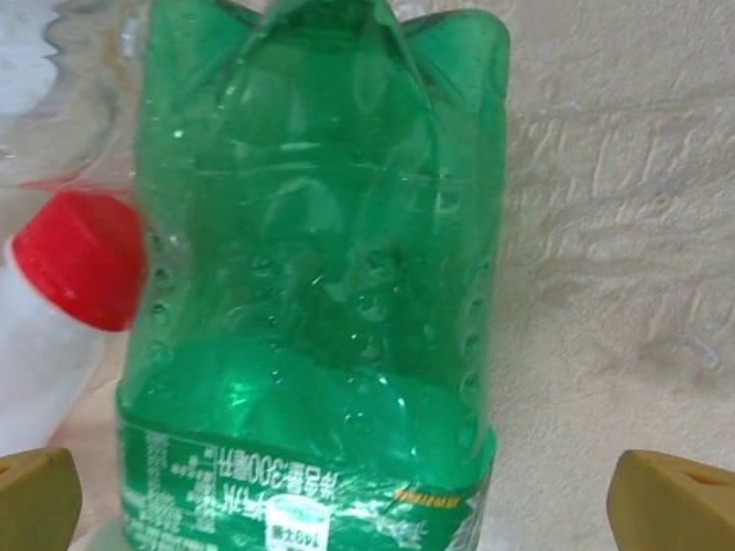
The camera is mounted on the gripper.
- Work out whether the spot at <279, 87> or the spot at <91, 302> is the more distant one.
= spot at <91, 302>
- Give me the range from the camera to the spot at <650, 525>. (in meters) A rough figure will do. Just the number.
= 0.08
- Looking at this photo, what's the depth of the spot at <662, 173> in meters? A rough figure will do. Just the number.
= 0.11
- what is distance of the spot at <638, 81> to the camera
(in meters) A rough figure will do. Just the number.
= 0.11
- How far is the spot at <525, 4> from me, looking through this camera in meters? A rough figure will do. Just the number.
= 0.11
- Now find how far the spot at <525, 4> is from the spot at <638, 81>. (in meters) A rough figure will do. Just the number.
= 0.03
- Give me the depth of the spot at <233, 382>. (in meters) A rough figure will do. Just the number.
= 0.08
